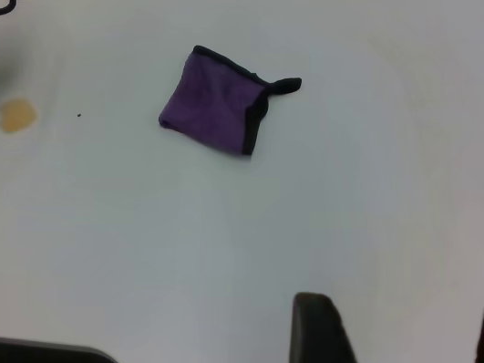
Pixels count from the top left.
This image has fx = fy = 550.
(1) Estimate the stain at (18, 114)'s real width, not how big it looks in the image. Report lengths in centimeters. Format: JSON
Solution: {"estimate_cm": 3.7}
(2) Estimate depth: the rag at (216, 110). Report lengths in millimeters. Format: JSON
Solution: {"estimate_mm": 594}
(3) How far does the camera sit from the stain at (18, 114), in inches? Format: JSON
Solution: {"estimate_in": 23.5}
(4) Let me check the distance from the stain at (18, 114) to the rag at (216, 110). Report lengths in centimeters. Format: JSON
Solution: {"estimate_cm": 21.2}
